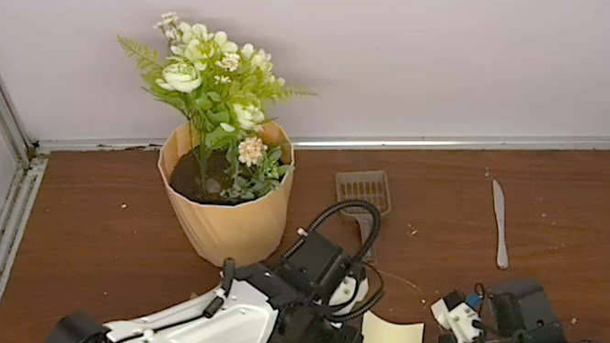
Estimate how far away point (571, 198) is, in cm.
117.5
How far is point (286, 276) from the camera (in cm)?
74.1
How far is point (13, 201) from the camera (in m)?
1.222
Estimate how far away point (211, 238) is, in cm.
98.1
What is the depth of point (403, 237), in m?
1.107
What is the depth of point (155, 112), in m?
0.912
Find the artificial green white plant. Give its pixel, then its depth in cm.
(226, 99), 87.8 cm
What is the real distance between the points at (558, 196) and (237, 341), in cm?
76.0
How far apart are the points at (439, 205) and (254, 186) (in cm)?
34.0
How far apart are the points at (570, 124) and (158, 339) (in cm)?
97.2
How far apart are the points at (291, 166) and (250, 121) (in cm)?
9.8
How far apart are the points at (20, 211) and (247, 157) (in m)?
0.477
